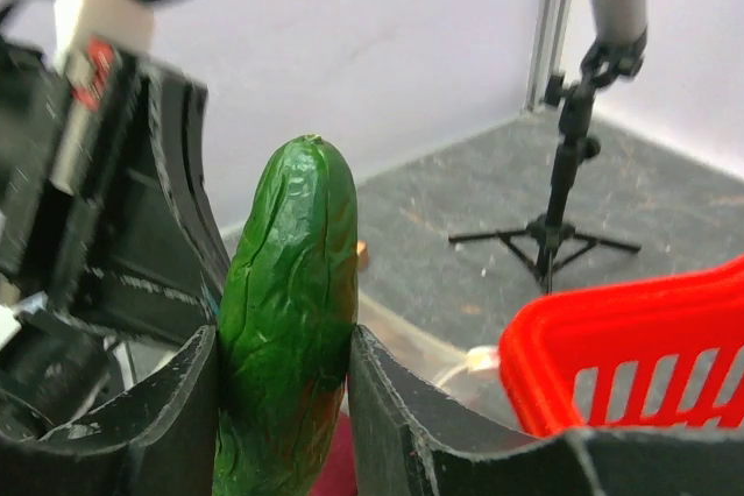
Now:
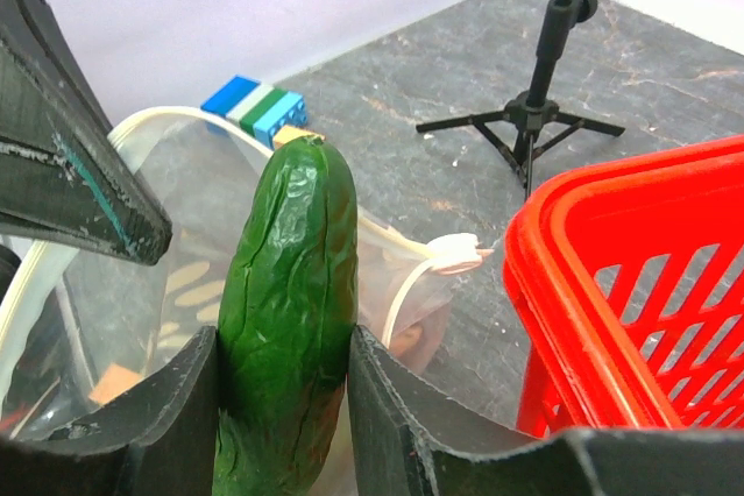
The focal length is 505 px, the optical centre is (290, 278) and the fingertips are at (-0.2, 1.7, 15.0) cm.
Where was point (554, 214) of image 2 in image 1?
[535, 328]
